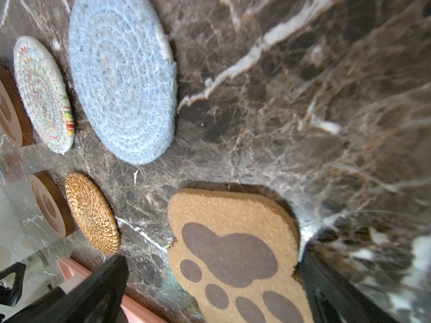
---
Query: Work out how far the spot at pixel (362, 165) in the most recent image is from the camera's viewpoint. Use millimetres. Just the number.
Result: 71
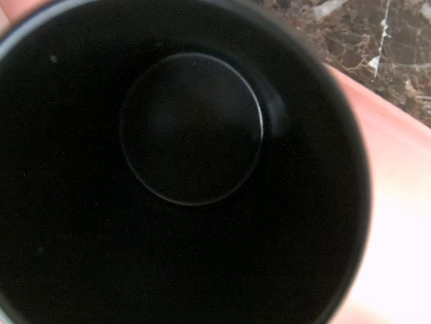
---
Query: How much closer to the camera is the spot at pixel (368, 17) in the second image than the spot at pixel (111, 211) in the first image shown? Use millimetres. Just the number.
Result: 59
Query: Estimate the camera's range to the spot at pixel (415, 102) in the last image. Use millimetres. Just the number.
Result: 151
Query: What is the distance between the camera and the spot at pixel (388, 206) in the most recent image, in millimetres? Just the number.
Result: 162
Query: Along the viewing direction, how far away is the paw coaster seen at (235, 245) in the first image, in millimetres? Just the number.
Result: 109
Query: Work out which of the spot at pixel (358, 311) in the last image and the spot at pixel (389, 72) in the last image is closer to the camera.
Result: spot at pixel (389, 72) in the last image
